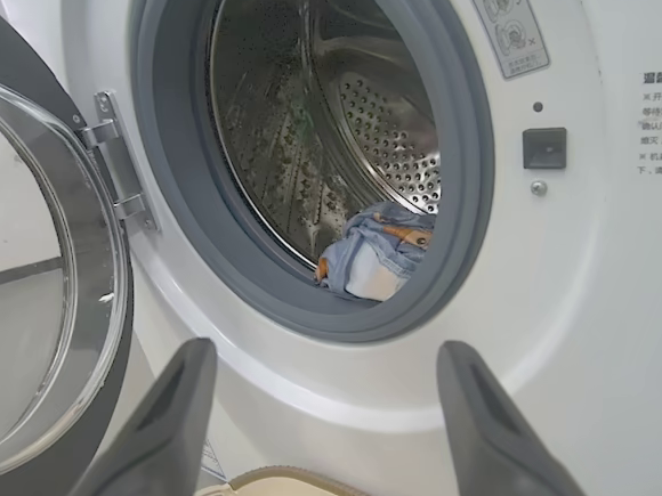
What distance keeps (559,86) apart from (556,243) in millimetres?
83

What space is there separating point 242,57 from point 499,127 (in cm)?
32.5

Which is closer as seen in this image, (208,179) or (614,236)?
(614,236)

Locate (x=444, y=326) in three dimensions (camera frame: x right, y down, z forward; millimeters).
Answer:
(76, 54, 384)

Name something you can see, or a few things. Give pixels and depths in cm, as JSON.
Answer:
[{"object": "drum", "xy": [322, 118], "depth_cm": 68.8}]

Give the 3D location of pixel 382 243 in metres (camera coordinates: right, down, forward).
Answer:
(0.039, -0.003, 0.440)

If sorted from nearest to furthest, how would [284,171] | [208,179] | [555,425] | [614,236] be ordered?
[614,236], [555,425], [208,179], [284,171]

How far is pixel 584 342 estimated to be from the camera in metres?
0.30

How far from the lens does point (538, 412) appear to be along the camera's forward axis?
34.0 cm

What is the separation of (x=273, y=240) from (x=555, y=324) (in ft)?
0.97

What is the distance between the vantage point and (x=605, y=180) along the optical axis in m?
0.27

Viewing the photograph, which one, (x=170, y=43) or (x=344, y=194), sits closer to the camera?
(x=170, y=43)

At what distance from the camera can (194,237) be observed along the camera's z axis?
0.51 metres

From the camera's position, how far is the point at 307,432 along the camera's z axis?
510mm

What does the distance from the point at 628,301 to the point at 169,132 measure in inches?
14.78

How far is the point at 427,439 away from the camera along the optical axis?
41.5 cm

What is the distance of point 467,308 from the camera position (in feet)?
1.20

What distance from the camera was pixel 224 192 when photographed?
53.4 cm
